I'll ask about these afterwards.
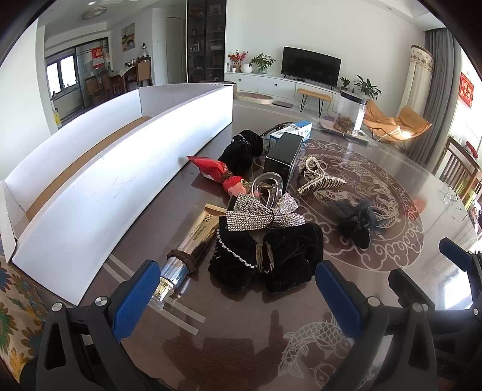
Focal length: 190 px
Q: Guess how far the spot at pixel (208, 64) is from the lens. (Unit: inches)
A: 102 inches.
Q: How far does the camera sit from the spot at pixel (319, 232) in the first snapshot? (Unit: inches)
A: 6 inches.
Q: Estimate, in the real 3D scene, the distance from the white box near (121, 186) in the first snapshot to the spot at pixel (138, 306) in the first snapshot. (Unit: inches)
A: 6 inches.
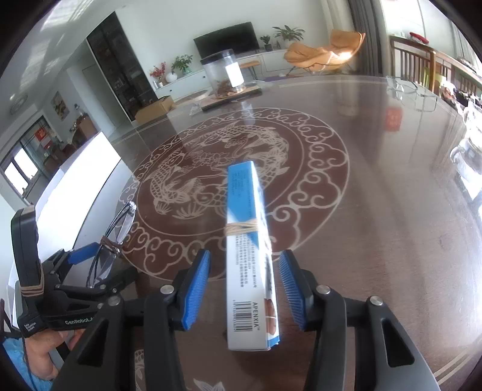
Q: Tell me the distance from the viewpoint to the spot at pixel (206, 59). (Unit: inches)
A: 13 inches.
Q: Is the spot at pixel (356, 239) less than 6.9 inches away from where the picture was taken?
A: Yes.
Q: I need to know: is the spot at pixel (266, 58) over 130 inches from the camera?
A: No.
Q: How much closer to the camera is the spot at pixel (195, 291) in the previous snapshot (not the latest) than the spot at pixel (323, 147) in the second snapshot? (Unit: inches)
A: 2 inches.
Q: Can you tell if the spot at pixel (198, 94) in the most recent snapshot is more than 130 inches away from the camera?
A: No.
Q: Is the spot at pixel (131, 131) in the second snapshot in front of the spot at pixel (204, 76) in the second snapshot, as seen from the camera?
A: Yes.
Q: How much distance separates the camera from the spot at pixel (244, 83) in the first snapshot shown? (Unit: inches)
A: 100 inches.
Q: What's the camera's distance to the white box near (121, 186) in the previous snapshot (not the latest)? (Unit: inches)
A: 7 inches.
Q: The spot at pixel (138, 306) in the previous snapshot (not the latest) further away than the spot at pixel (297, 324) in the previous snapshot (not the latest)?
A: No.
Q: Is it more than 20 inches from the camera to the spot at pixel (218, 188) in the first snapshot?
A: No.
